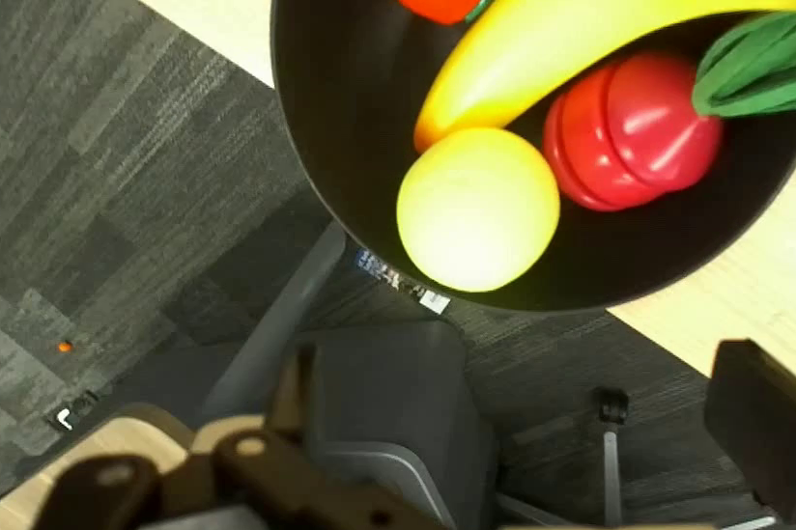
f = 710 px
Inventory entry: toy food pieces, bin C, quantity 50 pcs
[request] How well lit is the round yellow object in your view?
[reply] It is very brightly lit, with its surface looking washed out in places.
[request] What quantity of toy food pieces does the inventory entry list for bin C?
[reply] 50 pcs
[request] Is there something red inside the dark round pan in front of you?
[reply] Yes, there is.
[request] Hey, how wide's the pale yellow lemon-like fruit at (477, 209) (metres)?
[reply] around 0.064 metres
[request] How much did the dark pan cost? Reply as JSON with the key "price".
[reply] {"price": "can't tell from the photo"}
